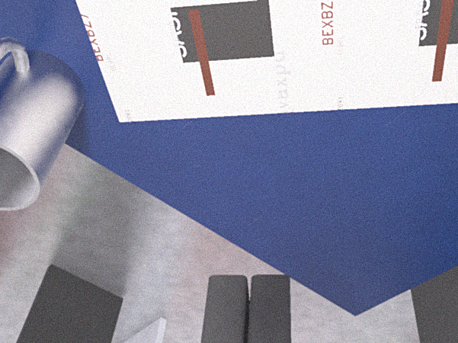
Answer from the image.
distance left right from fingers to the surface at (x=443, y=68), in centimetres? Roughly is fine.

right: 14 cm

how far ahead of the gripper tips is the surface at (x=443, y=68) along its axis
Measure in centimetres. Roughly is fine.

30 cm

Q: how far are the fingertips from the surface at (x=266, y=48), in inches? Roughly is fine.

12 in

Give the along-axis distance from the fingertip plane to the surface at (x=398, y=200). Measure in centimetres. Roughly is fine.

30 cm

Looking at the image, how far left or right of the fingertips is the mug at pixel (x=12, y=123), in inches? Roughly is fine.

left: 7 in

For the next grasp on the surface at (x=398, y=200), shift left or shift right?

right

